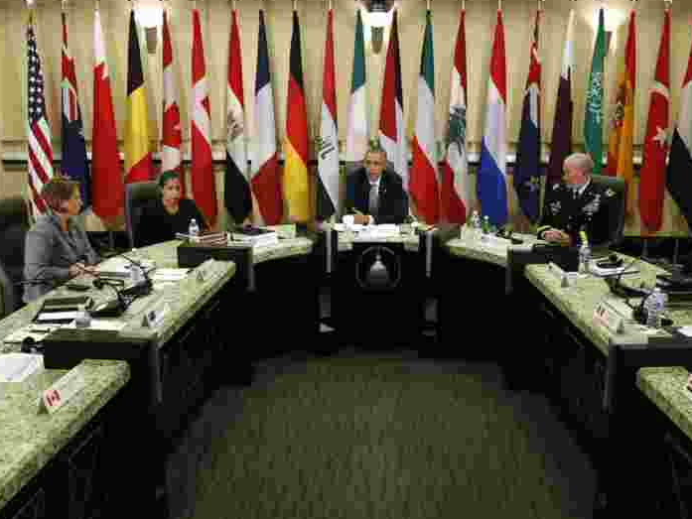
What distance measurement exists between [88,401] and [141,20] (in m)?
4.67

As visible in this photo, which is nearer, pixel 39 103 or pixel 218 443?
pixel 218 443

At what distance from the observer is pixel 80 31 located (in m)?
6.21

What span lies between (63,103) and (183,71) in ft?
3.32

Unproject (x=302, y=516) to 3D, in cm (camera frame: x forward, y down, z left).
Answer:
(289, 105, 18)

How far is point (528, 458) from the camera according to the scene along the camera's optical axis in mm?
3301

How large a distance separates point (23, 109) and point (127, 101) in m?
1.01

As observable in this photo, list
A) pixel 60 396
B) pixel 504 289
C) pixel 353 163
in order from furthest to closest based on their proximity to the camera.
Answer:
pixel 353 163
pixel 504 289
pixel 60 396

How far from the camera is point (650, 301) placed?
9.05ft

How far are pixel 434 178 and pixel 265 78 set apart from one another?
5.44 feet

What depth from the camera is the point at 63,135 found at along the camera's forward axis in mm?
6076

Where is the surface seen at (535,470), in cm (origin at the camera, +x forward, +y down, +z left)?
(319, 98, -88)

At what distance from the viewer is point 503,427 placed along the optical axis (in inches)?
143

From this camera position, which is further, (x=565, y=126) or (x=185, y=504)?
(x=565, y=126)

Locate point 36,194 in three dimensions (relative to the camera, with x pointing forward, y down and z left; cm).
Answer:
(600, -53, 253)

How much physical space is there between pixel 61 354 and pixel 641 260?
308cm

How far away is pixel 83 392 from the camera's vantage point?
228cm

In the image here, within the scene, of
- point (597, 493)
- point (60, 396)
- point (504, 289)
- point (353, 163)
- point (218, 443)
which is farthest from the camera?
point (353, 163)

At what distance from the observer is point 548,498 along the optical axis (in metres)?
2.96

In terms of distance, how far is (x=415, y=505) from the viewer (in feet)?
9.66

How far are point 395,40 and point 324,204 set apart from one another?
1.49m

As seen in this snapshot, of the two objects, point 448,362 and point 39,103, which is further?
point 39,103

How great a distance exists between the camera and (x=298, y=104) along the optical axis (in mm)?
6007
